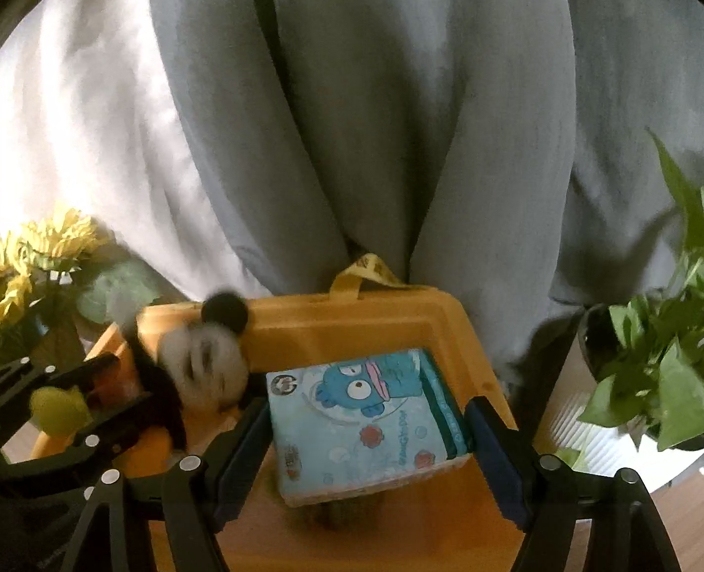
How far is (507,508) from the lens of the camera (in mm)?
59

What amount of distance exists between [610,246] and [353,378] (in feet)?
0.848

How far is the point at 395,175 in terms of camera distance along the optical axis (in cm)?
21.0

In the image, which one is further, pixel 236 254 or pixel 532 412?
pixel 236 254

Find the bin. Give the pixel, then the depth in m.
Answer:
(364, 318), 0.216 m

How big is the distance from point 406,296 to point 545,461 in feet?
0.526

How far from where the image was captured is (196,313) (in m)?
0.221

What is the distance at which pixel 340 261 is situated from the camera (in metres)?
0.245

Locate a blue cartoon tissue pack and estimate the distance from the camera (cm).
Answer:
[364, 418], 9.9 cm

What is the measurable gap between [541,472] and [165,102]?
1.262 ft

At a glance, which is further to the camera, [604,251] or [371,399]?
[604,251]

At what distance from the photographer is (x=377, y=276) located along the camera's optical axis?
206mm

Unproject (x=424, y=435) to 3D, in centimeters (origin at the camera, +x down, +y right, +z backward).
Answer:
(5.1, 2.5, -9.4)

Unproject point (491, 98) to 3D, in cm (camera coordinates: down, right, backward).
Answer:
(-9.7, 6.7, -12.1)

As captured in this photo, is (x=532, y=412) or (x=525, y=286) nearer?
(x=525, y=286)

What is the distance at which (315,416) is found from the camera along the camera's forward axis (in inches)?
3.93

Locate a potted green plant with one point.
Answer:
(676,363)

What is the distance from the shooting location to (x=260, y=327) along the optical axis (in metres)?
0.219

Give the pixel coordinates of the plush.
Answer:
(201, 363)

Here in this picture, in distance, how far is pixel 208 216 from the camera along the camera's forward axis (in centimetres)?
29.7

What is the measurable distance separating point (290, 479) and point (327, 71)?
0.213 meters
